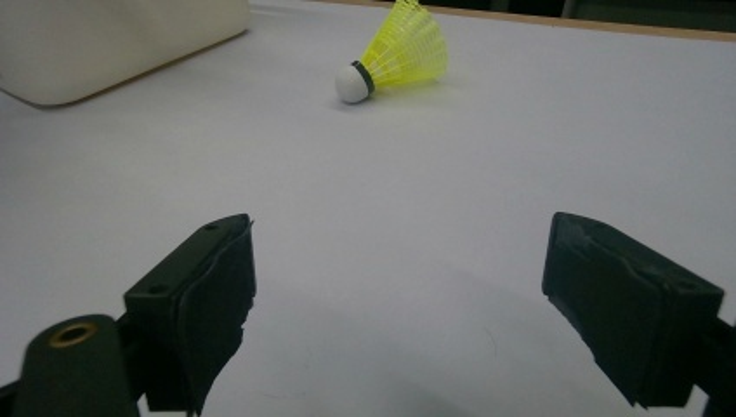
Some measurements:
camera proximity the spot at pixel (143, 202) vs the spot at pixel (545, 86)	the spot at pixel (143, 202)
distance camera to the spot at pixel (276, 30)	44 centimetres
closer to viewer the spot at pixel (375, 386) vs the spot at pixel (469, 96)	the spot at pixel (375, 386)
the spot at pixel (401, 141) observed depth	25 centimetres
distance from the spot at pixel (276, 30) to the spot at pixel (375, 386)	43 centimetres
dist the spot at pixel (44, 30) to the spot at pixel (469, 96)	32 centimetres
